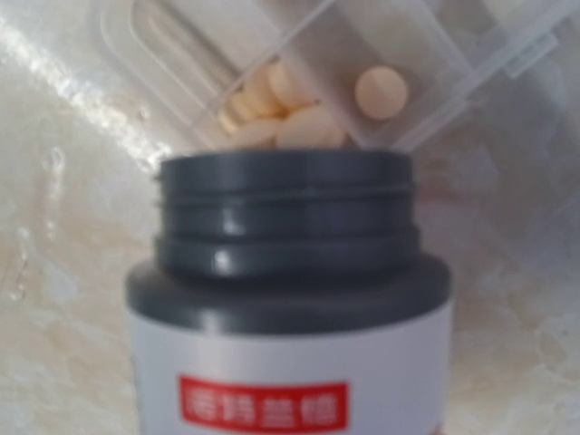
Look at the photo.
<question>How far into the scene is the spot at pixel (x=18, y=46), counting from the camera in millimetres? Just the number.</question>
<answer>102</answer>
<question>At what distance from the camera does the single pill at pixel (x=381, y=92) appear in millimetres? Just the number.</question>
<answer>102</answer>
<question>Find the depth of the spot at pixel (x=17, y=93). (in millimetres) Just the number.</question>
<answer>108</answer>
<question>Please estimate how far the spot at pixel (x=384, y=199) lies from the single pill at pixel (x=381, y=92). (in millimetres) Just the number.</question>
<answer>51</answer>
<question>Guess how far the spot at pixel (x=78, y=75) is from the lens. (in millimetres) Just the number.</question>
<answer>105</answer>
<question>the depth at the spot at pixel (x=372, y=66) in millimetres? Just the number.</question>
<answer>100</answer>
<question>Length of the straight line joining the spot at pixel (x=17, y=93) and the spot at pixel (x=78, y=75) in millimetres? Just the number.</question>
<answer>19</answer>
